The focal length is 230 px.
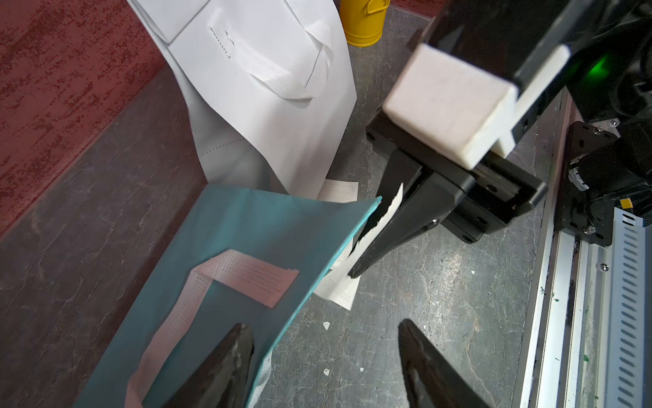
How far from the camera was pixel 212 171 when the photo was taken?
29.3cm

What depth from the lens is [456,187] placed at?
0.418 feet

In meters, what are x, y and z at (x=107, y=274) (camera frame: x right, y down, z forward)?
(-0.304, 0.094, 0.320)

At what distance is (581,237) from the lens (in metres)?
0.340

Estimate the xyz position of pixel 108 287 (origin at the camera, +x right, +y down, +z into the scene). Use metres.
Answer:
(-0.296, 0.109, 0.314)

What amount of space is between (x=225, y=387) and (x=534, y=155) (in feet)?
1.705

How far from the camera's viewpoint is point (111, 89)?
40.7 cm

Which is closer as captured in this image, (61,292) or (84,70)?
(61,292)

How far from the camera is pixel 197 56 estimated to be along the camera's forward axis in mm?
169

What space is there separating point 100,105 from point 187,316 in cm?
43.9

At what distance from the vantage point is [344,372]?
0.933 ft

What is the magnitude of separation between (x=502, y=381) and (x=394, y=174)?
31.7cm

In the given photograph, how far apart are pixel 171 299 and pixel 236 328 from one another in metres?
0.147

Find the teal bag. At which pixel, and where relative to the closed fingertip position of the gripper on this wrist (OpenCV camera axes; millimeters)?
(247,226), offset (-64, -32, 98)

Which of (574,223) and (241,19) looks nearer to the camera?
(241,19)

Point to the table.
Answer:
(441, 282)

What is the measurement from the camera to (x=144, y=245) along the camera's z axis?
33.3 cm

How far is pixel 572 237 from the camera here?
0.343m

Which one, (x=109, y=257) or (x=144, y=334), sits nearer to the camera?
(x=144, y=334)

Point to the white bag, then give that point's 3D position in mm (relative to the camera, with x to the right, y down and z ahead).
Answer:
(282, 134), at (-44, -66, 240)
